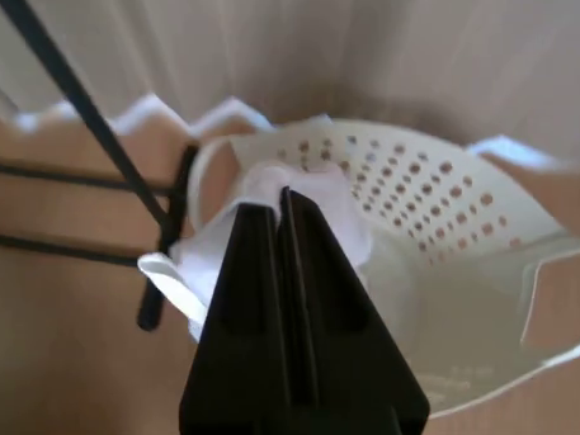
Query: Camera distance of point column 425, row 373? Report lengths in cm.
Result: About 59.1 centimeters.
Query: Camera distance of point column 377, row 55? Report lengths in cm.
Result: About 70.1 centimeters.
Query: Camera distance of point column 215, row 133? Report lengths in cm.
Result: About 94.4 centimeters.
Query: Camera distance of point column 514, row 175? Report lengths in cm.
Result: About 95.0 centimeters.
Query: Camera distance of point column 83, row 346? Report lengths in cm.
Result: About 75.8 centimeters.
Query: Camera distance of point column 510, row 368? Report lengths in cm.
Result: About 47.8 centimeters.
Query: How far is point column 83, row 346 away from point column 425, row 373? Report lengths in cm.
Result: About 61.3 centimeters.
